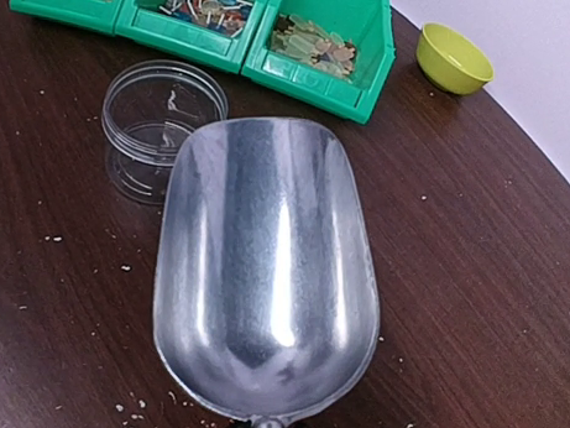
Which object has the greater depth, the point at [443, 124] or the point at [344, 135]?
the point at [443, 124]
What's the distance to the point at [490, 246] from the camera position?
approximately 37.7 centimeters
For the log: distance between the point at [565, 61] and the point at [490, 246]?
approximately 31.4 centimeters
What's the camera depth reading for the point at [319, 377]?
approximately 10.7 centimeters
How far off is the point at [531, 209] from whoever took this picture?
approximately 43.7 centimeters
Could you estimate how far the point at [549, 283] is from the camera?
approximately 38.2 centimeters
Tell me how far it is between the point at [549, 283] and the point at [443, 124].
approximately 21.7 centimeters
